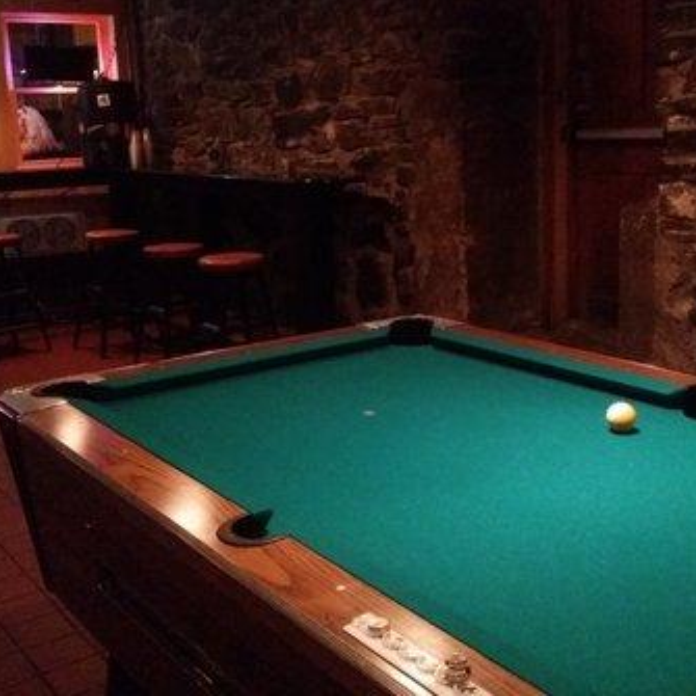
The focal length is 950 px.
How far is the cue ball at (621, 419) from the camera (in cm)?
189.7
